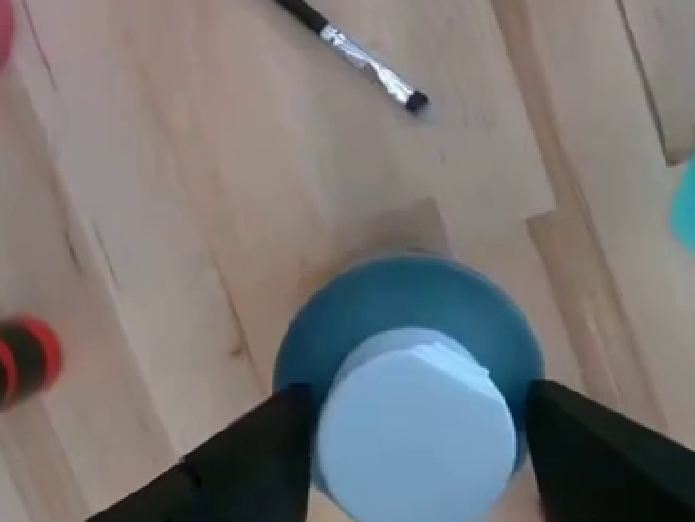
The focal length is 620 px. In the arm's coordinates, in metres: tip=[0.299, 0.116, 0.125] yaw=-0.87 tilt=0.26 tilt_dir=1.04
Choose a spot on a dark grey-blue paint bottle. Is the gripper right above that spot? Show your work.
Dark grey-blue paint bottle: at (408, 418)
Where the gripper would land: (435, 416)
Offset right in the picture ≈ -0.004 m
Offset up in the picture ≈ 0.006 m
Picture right, in the arm's axes = (cos(yaw), sin(yaw)) = (cos(-0.87), sin(-0.87)) = (0.645, -0.764)
Picture up, in the arm's axes = (-sin(yaw), cos(yaw)) = (0.764, 0.645)
Move = offset right × picture right + offset up × picture up = -0.004 × (0.645, -0.764) + 0.006 × (0.764, 0.645) = (0.002, 0.007) m
Target = tip + move = (0.299, 0.116) + (0.002, 0.007) = (0.301, 0.123) m
Length of the move = √(0.002² + 0.007²) = 0.007 m
Lined up (within 0.02 m)? 0.007 < 0.02, so yes
